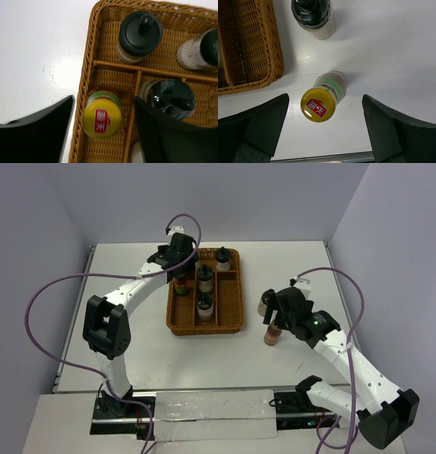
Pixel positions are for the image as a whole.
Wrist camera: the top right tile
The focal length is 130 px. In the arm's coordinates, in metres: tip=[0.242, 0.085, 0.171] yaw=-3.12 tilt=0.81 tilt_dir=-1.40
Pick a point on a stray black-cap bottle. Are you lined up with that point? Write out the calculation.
Stray black-cap bottle: at (313, 15)
Spot straight below the gripper: (325, 97)
Error right in the picture ≈ -0.025 m
Error up in the picture ≈ 0.108 m
Picture right, in the arm's axes = (cos(yaw), sin(yaw)) = (cos(-3.12), sin(-3.12)) = (-1.000, -0.022)
Picture up, in the arm's axes = (-sin(yaw), cos(yaw)) = (0.022, -1.000)
Move = error right · picture right + error up · picture up = -0.025 · (-1.000, -0.022) + 0.108 · (0.022, -1.000) = (0.027, -0.107) m
Target = tip + move = (0.242, 0.085) + (0.027, -0.107) = (0.269, -0.022) m
Distance to move = √(0.027² + (-0.107)²) = 0.110 m
Lined up (within 0.02 m)? 0.110 ≥ 0.02, so no
